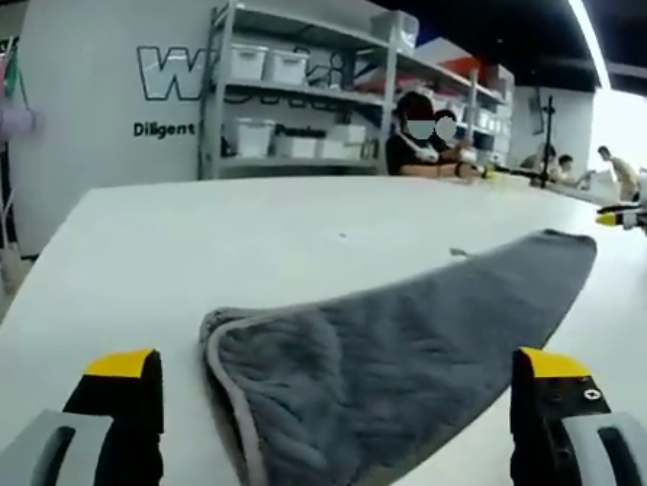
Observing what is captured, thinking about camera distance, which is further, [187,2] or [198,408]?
[187,2]

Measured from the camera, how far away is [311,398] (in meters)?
0.170

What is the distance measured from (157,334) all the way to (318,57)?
3098 millimetres

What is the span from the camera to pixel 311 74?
2704mm

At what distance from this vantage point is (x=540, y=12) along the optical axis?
2.185 m

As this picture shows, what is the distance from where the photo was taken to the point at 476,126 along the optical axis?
11.403 feet

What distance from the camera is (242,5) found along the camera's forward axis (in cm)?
157.8

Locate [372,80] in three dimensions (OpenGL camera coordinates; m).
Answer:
(0.527, 1.779, -3.023)

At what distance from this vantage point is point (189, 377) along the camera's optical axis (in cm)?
18.9

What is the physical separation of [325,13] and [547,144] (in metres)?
2.443

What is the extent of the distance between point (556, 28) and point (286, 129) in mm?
3828

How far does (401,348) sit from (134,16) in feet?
9.148

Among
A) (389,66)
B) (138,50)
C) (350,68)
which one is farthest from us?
(350,68)

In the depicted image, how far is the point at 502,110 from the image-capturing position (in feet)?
14.260

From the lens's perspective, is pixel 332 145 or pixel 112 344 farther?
pixel 332 145

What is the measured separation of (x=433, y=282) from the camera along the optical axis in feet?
1.100

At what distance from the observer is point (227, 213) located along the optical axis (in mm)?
583

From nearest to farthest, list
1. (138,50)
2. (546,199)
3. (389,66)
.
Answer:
(546,199)
(138,50)
(389,66)

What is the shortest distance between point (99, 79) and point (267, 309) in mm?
2521

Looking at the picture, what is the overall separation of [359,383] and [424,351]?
64mm

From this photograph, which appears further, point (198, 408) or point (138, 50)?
point (138, 50)

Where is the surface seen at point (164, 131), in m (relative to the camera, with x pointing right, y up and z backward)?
(-1.312, 0.886, -2.160)

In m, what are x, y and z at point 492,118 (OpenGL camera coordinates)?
(2.445, 1.771, -3.703)
